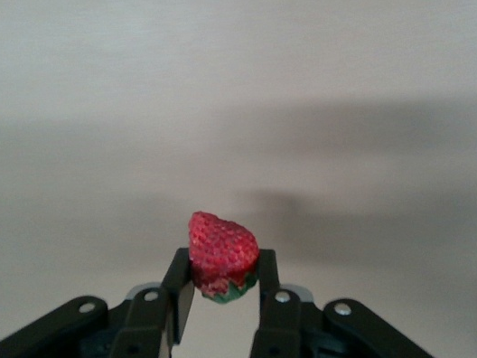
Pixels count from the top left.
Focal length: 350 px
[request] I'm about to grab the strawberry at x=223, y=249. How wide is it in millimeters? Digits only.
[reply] 28
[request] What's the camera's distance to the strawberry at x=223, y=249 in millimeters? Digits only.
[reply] 142
